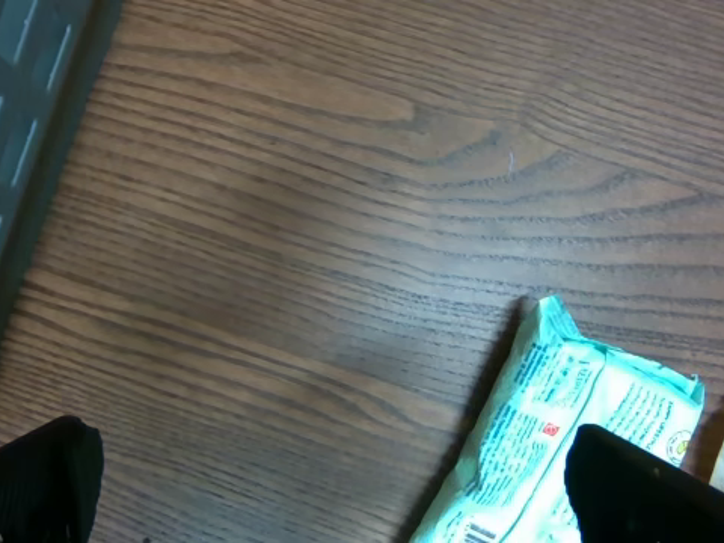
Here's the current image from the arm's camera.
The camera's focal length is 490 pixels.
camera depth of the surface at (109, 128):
0.214 meters.
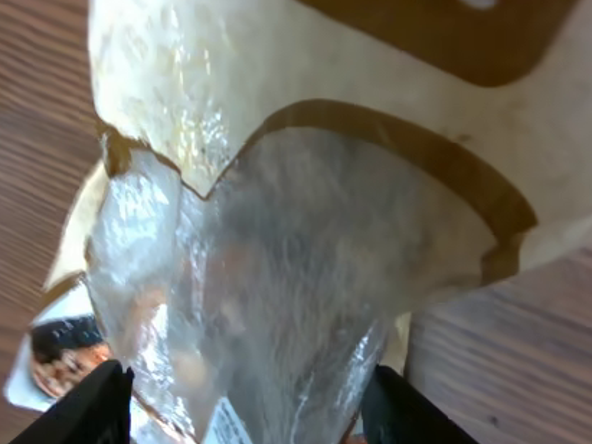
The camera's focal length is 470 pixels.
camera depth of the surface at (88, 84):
0.142 meters.
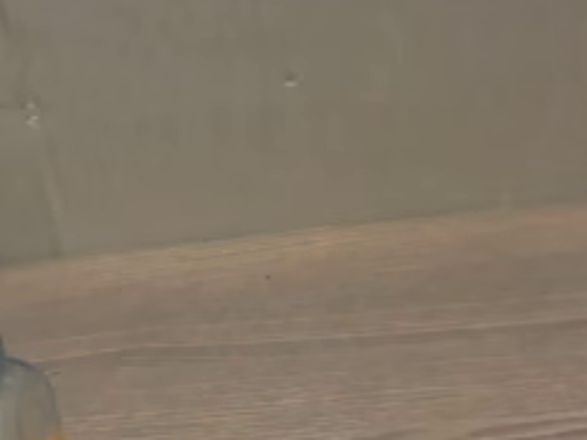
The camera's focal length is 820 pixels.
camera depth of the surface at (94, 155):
0.618 meters.
